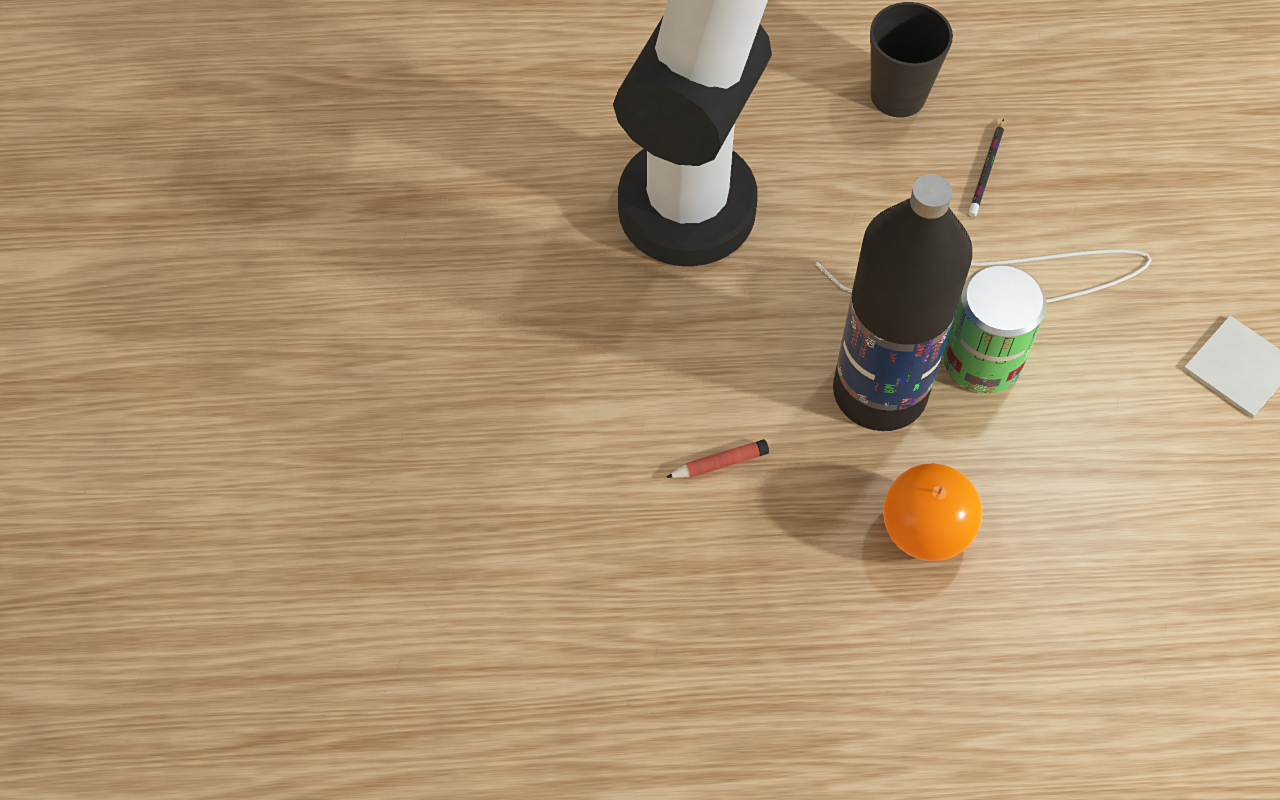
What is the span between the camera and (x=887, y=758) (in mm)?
1407

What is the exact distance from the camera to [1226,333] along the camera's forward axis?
5.237 ft

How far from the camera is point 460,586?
58.22 inches

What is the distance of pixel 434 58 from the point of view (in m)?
1.758

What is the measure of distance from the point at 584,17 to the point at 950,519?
68.8 centimetres

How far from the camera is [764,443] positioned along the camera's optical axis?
153.1 centimetres

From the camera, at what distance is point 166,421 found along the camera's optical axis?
155.5 centimetres

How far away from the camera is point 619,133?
1.712m

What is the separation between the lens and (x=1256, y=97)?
1737 millimetres

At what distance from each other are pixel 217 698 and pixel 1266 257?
1.051 m

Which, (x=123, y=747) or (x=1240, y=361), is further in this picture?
(x=1240, y=361)

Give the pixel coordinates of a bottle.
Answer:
(902, 308)

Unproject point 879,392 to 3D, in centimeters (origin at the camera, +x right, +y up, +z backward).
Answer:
(20.9, 0.7, -149.2)

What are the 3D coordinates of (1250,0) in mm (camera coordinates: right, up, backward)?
(641, 419, -1798)

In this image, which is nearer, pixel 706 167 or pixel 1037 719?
pixel 1037 719

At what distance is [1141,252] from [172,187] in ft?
3.092

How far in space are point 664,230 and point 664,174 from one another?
69 millimetres

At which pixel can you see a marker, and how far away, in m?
(722, 460), 1.523 m
